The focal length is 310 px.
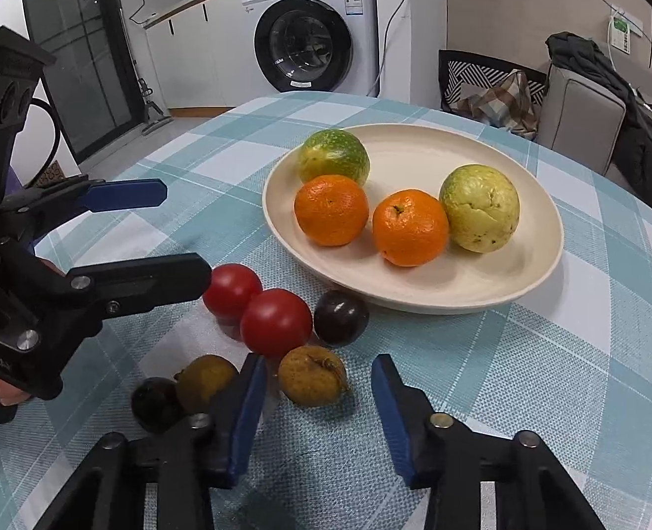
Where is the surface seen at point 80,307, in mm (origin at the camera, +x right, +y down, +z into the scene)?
(-74, 11, 69)

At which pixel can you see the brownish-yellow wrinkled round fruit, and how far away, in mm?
(312, 375), 106 mm

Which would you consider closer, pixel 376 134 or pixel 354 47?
pixel 376 134

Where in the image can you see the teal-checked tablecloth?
[576, 367]

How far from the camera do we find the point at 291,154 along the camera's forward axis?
217 millimetres

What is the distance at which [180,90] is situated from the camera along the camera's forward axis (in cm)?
170.7

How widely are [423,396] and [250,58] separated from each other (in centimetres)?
165.6

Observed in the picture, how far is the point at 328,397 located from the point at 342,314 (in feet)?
0.12

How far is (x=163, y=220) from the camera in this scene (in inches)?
8.94

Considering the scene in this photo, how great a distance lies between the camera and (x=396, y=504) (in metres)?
0.09

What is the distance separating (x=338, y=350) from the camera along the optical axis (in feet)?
0.45

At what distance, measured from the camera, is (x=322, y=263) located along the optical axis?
0.17m

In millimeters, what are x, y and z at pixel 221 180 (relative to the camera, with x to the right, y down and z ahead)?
(-95, -79, 259)

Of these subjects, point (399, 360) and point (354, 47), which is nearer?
point (399, 360)

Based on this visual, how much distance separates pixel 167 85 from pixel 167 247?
7.447 ft

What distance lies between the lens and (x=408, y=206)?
14.4 centimetres

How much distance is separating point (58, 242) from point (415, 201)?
35.0cm

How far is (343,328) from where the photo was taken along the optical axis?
0.12 meters

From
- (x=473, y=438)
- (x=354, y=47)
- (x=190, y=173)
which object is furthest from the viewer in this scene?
(x=354, y=47)
